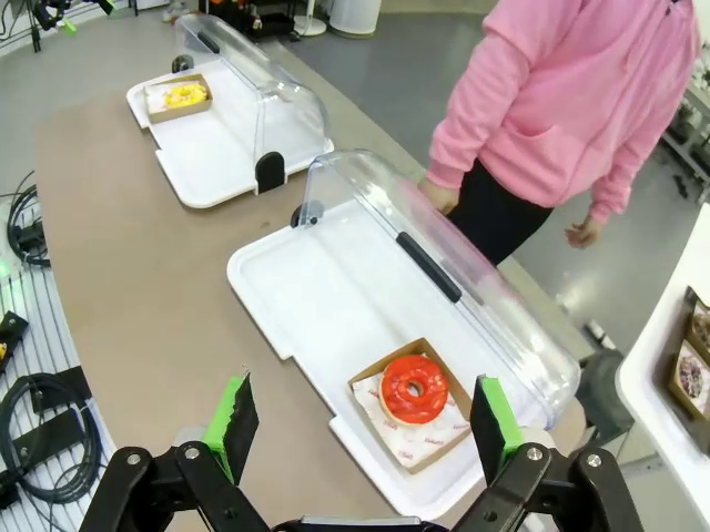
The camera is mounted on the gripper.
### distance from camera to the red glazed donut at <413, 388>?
Approximately 0.509 metres.

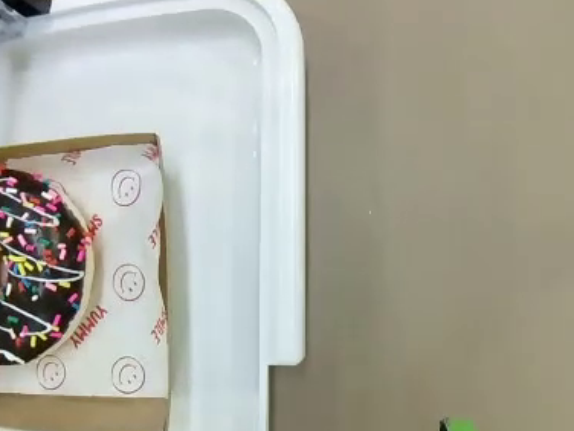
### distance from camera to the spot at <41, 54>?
Approximately 0.272 metres.

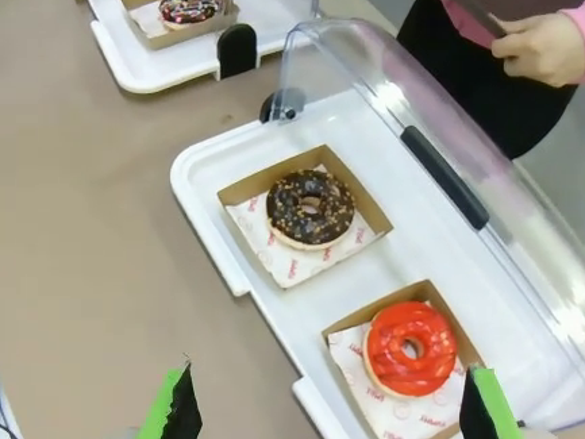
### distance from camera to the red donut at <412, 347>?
Approximately 0.457 metres.

